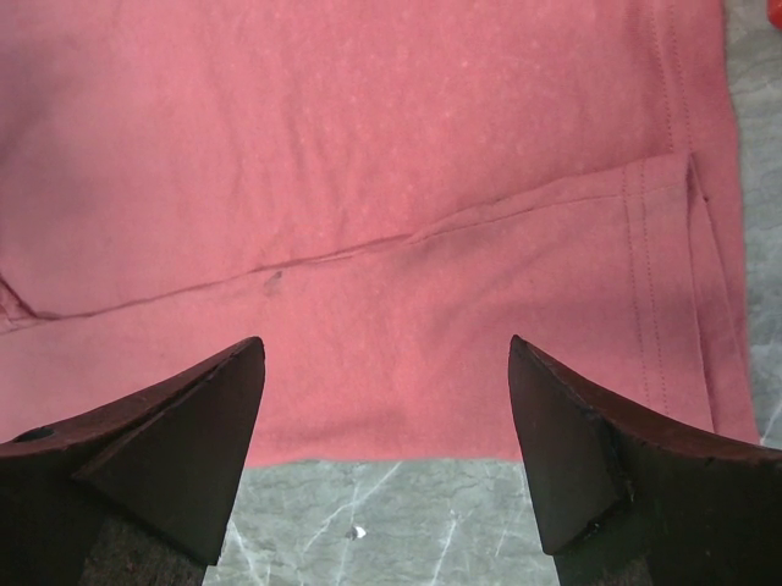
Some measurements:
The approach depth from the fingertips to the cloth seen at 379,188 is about 91 millimeters.
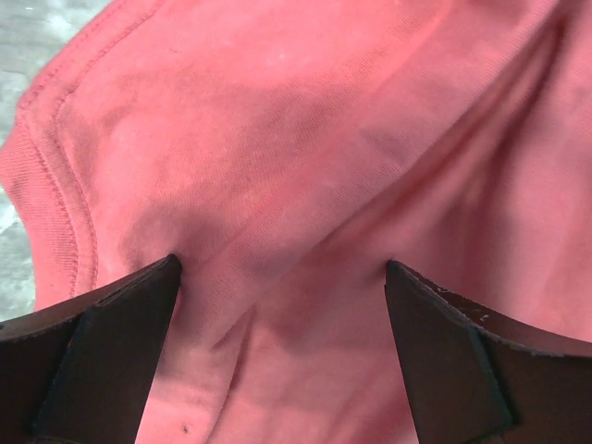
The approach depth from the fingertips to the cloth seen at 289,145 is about 30 millimeters.
